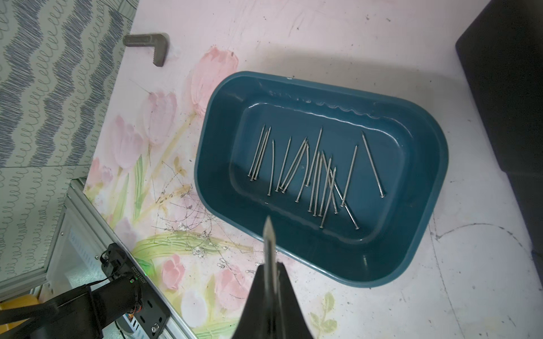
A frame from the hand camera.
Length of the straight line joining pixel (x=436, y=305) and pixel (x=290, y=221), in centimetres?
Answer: 17.6 centimetres
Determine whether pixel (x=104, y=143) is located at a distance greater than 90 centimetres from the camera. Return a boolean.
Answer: false
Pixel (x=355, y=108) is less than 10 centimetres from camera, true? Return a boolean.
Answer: false
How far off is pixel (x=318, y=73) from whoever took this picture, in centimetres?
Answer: 24.6 centimetres
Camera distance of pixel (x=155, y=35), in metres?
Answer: 0.343 metres
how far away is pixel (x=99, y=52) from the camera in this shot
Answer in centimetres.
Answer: 40.2 centimetres
